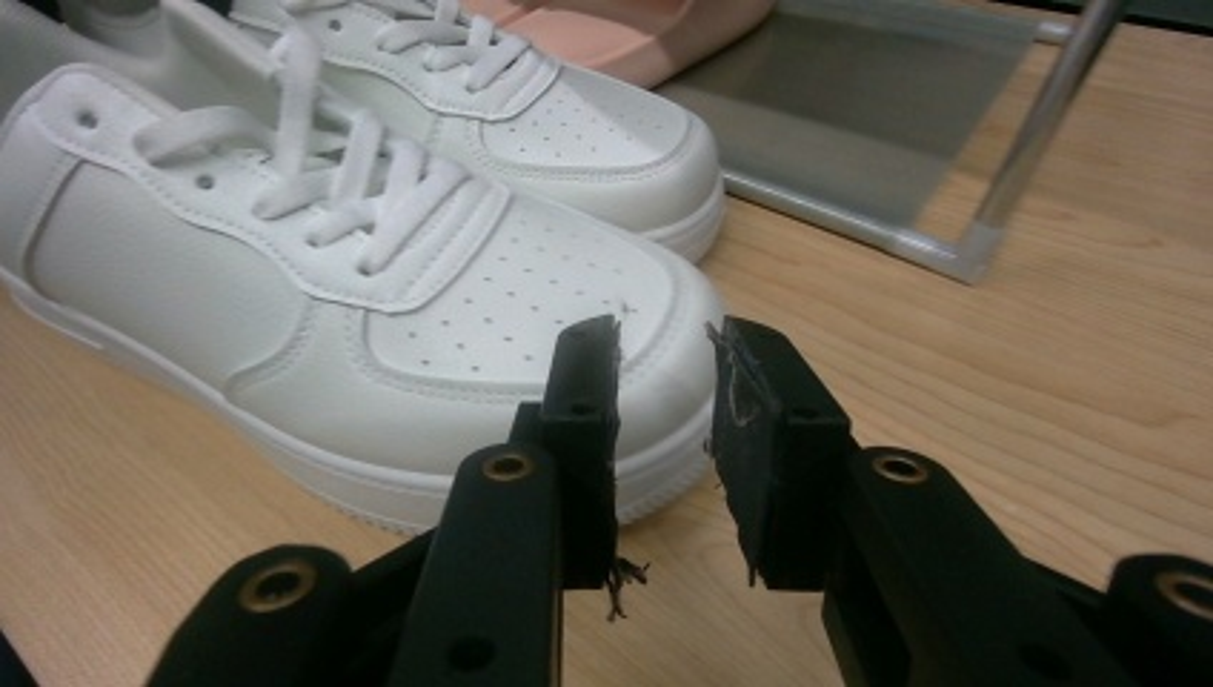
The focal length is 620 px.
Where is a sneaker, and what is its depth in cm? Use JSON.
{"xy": [284, 261], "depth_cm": 15.4}
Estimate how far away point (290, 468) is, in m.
0.169
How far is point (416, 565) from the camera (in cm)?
6.7
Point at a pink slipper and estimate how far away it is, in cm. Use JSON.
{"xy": [633, 38], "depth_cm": 33.1}
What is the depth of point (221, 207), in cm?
15.7
